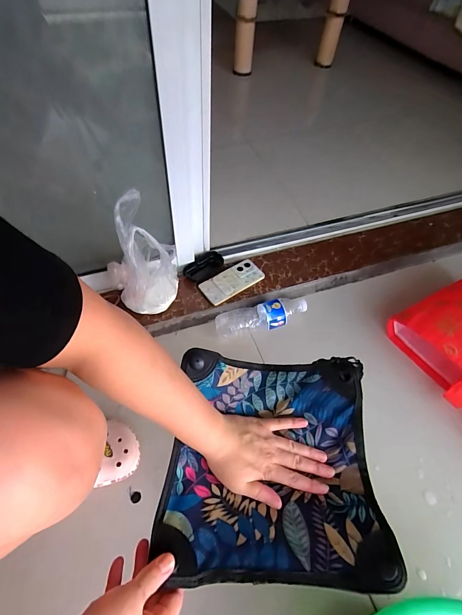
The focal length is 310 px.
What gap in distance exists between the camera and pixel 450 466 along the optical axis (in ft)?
2.014

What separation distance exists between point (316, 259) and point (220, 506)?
648 mm

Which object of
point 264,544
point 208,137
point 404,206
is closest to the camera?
point 264,544

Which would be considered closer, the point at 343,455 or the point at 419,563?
the point at 343,455

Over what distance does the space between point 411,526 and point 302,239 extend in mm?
670

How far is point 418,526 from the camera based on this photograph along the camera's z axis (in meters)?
0.562

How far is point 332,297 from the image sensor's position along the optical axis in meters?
0.818

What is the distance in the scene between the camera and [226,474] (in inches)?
16.33

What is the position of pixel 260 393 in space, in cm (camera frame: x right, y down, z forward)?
(4.4, 13.3, 49.3)

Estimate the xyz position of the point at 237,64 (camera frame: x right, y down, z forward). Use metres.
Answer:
(0.032, -1.261, 1.574)

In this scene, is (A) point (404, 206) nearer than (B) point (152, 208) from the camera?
No

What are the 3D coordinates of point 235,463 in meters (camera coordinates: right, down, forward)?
(0.005, 0.203, 0.414)

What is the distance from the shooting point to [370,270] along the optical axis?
2.823 ft

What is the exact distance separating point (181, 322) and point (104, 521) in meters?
0.396

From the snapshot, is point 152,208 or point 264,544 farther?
point 152,208

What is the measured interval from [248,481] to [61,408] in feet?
0.924

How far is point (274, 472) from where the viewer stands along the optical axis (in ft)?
1.406

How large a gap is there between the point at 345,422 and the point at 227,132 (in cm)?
134.6

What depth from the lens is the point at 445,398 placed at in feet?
2.180

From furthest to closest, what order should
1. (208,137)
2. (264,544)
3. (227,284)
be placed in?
1. (227,284)
2. (208,137)
3. (264,544)

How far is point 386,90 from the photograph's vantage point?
1468mm

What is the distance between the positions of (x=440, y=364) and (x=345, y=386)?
370 millimetres

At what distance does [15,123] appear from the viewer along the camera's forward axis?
1.384 ft
